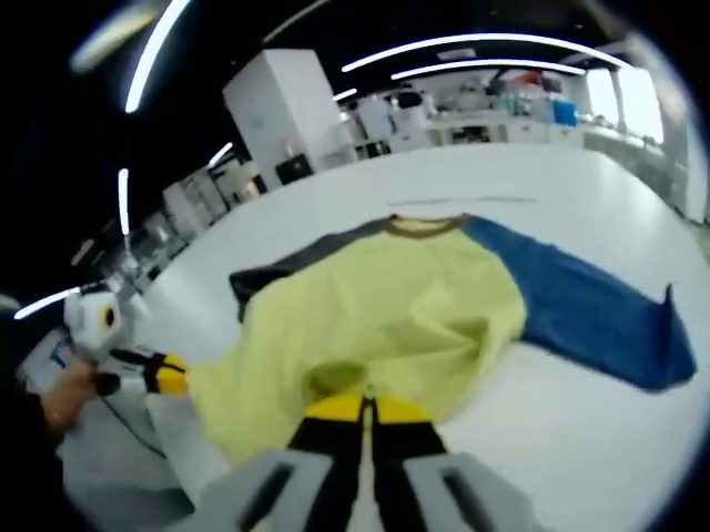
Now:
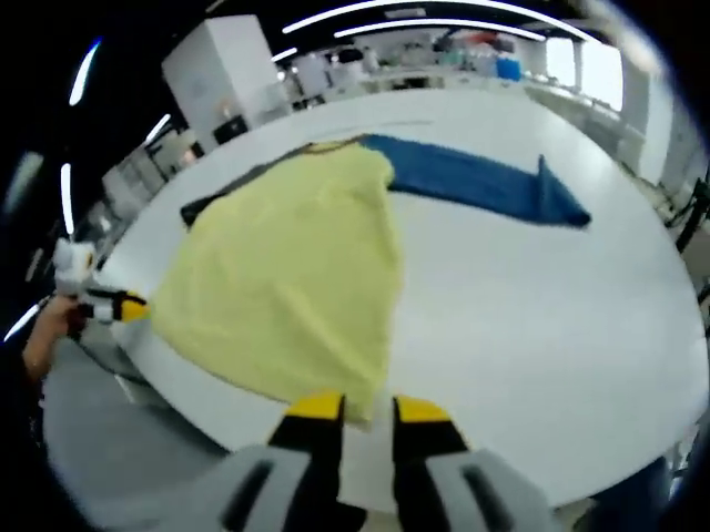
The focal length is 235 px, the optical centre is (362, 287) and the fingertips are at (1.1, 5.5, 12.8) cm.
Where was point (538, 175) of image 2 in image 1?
[664, 316]
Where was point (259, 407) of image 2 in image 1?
out of view
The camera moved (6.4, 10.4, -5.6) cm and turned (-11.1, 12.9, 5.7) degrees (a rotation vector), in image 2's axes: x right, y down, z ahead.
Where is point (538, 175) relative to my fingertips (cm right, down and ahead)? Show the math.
In image 1: (664, 316)
Lens distortion: too large to triangulate
Depth by eye ~ 18.6 cm
Right of the camera ~ 19.8 cm
Down from the camera ~ -12.6 cm
From the fingertips = (right, down, depth) - fingertips = (19.8, -12.6, 18.6) - (1.1, 5.5, 12.8) = (18.7, -18.1, 5.8) cm
Between the fingers? no
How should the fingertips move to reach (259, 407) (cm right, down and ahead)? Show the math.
In image 1: out of view, so can't triangulate
Depth by eye ~ 13.7 cm
Right of the camera ~ -7.2 cm
Down from the camera ~ 8.4 cm
From the fingertips = (right, down, depth) - fingertips = (-7.2, 8.4, 13.7) - (1.1, 5.5, 12.8) = (-8.3, 2.9, 0.9) cm
Between the fingers? no
